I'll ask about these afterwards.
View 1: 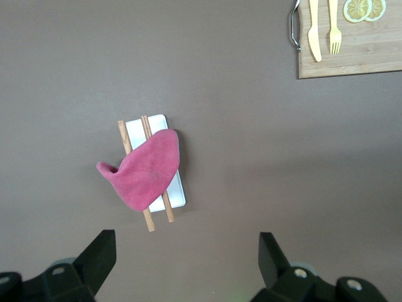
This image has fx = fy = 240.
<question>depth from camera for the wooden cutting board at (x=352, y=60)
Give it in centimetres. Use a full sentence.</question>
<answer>From where the picture was taken, the wooden cutting board at (x=352, y=60) is about 56.5 cm away.</answer>
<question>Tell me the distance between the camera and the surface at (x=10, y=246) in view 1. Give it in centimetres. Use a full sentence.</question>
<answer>Relative to the camera, the surface at (x=10, y=246) in view 1 sits at a depth of 66.5 cm.</answer>
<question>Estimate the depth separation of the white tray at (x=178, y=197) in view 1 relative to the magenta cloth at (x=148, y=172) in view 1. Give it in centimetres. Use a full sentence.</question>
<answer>The depth gap between the magenta cloth at (x=148, y=172) in view 1 and the farther white tray at (x=178, y=197) in view 1 is 13.2 cm.</answer>
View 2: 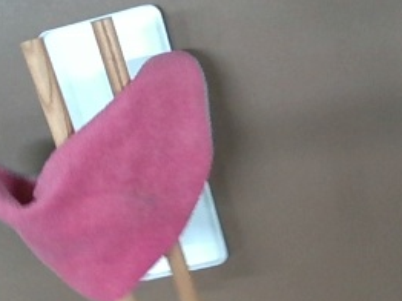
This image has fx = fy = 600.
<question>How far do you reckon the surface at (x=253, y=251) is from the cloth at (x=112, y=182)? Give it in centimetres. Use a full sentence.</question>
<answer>The surface at (x=253, y=251) and the cloth at (x=112, y=182) are 20.1 cm apart.</answer>
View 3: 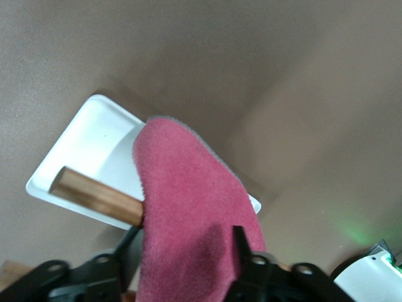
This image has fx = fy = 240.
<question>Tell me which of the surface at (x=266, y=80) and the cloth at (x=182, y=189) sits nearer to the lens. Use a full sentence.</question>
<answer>Between the surface at (x=266, y=80) and the cloth at (x=182, y=189), the one closer to the camera is the cloth at (x=182, y=189).</answer>
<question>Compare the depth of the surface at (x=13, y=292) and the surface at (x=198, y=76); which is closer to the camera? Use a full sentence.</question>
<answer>Of the surface at (x=13, y=292) and the surface at (x=198, y=76), the one in front from the camera's view is the surface at (x=13, y=292).</answer>
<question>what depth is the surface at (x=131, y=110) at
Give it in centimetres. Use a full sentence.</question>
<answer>The distance from the camera to the surface at (x=131, y=110) is 21.2 cm.</answer>
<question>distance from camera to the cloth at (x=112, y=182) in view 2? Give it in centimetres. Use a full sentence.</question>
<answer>The cloth at (x=112, y=182) in view 2 lies at roughly 39.9 cm from the camera.</answer>
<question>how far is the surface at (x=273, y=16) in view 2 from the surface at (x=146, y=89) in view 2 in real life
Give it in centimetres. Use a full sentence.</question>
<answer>The distance from the surface at (x=146, y=89) in view 2 to the surface at (x=273, y=16) in view 2 is 14.2 cm.</answer>
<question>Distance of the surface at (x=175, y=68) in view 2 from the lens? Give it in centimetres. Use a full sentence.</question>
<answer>The z-distance from the camera to the surface at (x=175, y=68) in view 2 is 44.1 cm.</answer>
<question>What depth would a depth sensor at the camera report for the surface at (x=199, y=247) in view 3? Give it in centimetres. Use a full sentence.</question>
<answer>The surface at (x=199, y=247) in view 3 appears at a camera distance of 15.4 cm.</answer>
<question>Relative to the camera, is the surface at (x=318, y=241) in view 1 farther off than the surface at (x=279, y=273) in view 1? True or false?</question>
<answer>true</answer>
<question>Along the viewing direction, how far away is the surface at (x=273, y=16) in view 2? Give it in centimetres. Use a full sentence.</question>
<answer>The range from the camera to the surface at (x=273, y=16) in view 2 is 49.0 cm.</answer>
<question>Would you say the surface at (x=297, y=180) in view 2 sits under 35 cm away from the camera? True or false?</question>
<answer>false</answer>
